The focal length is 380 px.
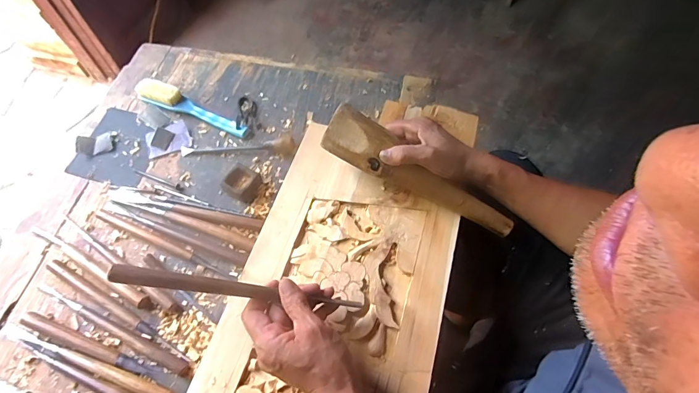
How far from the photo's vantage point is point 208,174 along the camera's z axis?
0.631 m

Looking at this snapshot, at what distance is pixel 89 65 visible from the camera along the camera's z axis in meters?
1.363

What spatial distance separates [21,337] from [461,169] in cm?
61.5

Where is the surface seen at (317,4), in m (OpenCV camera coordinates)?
(-0.137, -0.826, 1.638)

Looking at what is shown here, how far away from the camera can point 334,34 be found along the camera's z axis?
4.950 ft

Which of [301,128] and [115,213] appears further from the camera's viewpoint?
[301,128]

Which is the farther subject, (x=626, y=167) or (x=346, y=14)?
(x=346, y=14)

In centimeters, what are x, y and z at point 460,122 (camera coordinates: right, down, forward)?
(17.7, -11.8, 60.6)

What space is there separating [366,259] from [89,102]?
1.333 metres

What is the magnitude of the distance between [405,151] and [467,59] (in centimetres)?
112.6

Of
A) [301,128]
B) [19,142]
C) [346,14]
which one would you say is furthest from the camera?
[346,14]

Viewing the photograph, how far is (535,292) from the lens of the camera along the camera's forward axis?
0.554m

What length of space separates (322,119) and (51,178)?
96.0 cm

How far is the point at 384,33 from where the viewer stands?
4.992 feet

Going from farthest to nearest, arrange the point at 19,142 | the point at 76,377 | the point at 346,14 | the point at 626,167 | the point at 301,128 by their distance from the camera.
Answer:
the point at 346,14 > the point at 19,142 > the point at 626,167 > the point at 301,128 > the point at 76,377

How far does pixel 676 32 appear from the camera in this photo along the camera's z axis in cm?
143.8

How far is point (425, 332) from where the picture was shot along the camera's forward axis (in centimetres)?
45.5

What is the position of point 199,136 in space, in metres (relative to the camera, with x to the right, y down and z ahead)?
(-0.261, -0.104, 0.664)

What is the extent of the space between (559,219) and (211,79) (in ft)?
2.117

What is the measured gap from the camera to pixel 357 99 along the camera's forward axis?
0.712 m

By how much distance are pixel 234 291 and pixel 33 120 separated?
1.480 meters

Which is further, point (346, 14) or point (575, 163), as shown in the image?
point (346, 14)

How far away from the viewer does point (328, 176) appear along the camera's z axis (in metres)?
0.559
